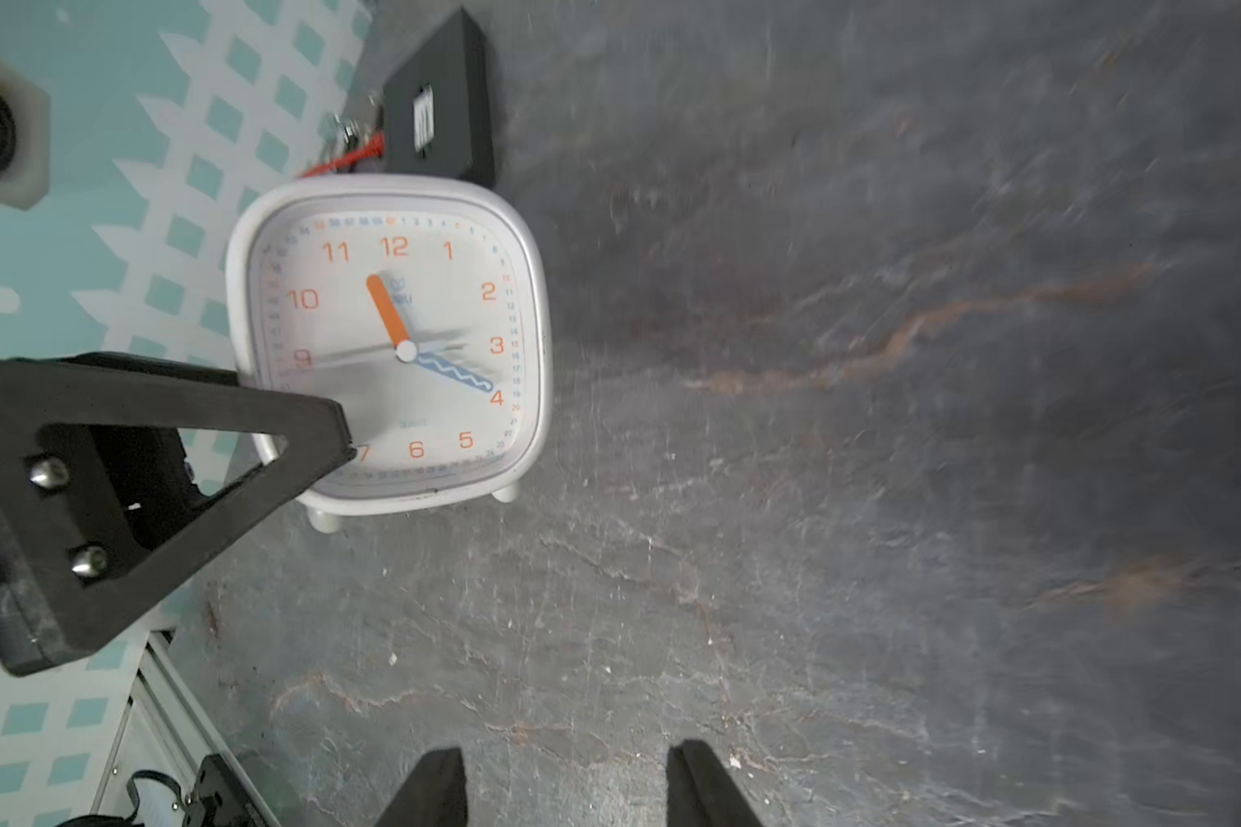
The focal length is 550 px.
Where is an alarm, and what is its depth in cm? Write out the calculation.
Location: (438, 290)
Opposite edges: (237, 369), (547, 316)
Span in pixels = sqrt((547 - 237)**2 + (369 - 316)**2) = 314 px
True span ~ 9.8 cm
Distance from the camera = focal length * true span / span in pixels = 550 * 9.8 / 314 = 17.2 cm
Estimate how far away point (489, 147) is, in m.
0.42
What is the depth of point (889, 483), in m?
0.23
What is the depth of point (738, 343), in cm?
27.7
